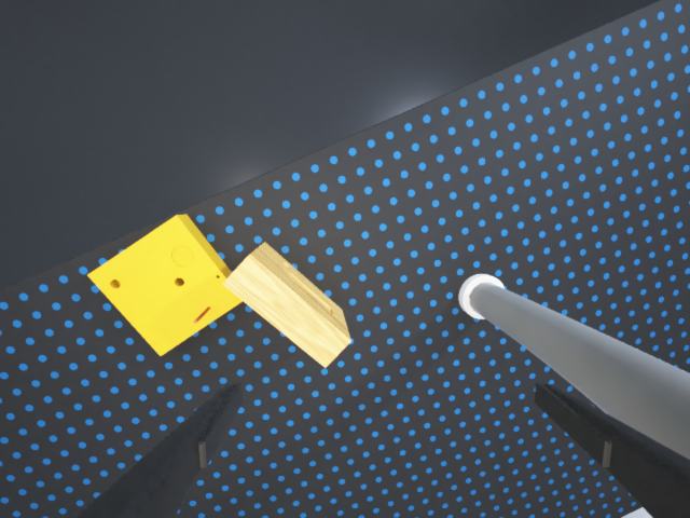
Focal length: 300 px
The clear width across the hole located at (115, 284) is 1.6 centimetres.
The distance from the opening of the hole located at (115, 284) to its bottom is 1.8 centimetres.
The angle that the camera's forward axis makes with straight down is 12°.
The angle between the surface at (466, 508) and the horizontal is 0°.
